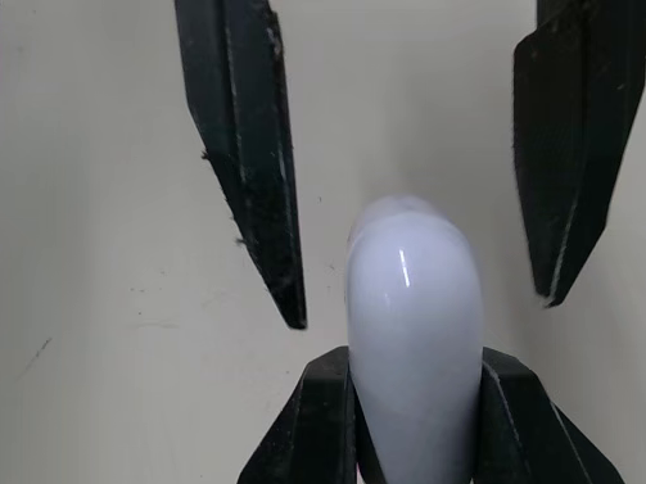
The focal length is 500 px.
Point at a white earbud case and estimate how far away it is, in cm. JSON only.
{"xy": [414, 322], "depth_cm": 6.8}
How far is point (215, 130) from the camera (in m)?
0.07
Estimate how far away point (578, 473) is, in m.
0.06
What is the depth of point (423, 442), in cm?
7.2
